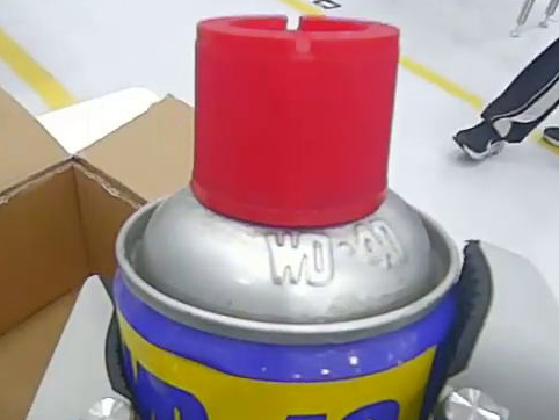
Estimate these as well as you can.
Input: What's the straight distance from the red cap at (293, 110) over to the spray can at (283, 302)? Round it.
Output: Approx. 1 inch.
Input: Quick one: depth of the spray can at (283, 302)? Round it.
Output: Approx. 3 inches.
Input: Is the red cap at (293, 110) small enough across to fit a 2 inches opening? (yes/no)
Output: Yes.
